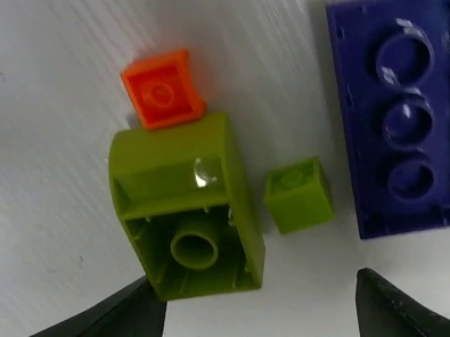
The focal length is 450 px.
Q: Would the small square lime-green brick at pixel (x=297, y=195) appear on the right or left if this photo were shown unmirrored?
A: right
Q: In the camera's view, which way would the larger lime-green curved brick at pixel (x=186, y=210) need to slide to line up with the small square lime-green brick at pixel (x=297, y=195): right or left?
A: right
